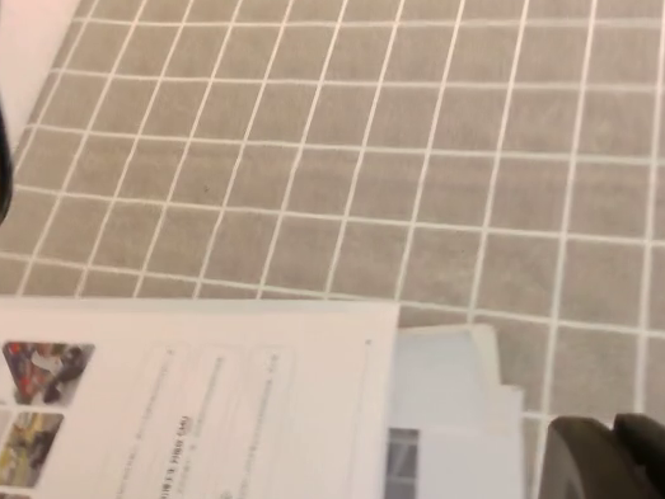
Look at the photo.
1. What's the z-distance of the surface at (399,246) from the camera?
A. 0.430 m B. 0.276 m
A
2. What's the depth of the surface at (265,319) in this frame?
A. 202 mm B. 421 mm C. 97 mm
B
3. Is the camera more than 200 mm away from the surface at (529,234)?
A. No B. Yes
B
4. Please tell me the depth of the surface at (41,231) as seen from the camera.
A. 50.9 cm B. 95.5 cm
A
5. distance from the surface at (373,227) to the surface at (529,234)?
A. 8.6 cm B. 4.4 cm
A
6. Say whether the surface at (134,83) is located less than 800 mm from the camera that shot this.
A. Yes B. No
A
